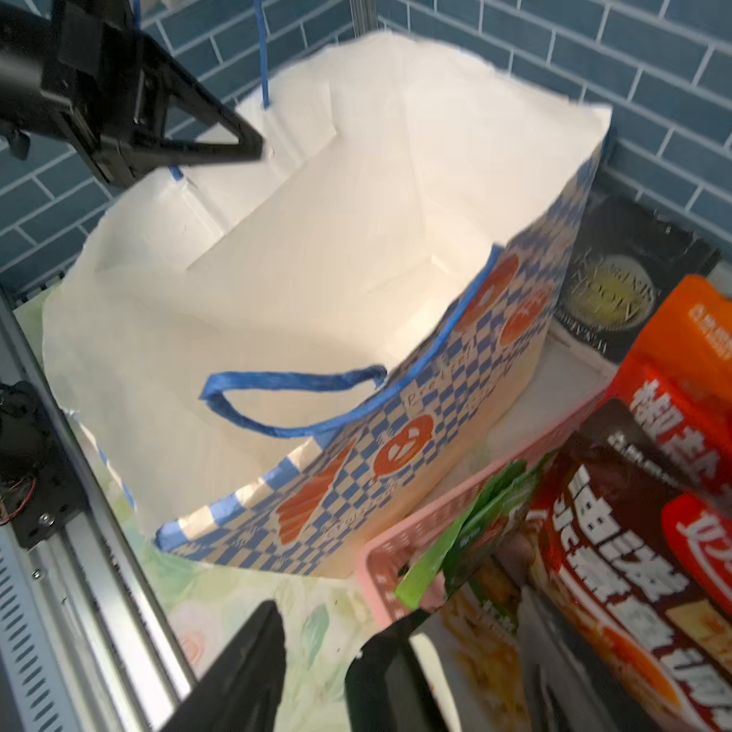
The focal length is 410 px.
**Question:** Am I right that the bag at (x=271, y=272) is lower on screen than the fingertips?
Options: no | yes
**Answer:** no

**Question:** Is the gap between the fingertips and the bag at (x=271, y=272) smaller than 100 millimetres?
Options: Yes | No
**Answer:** No

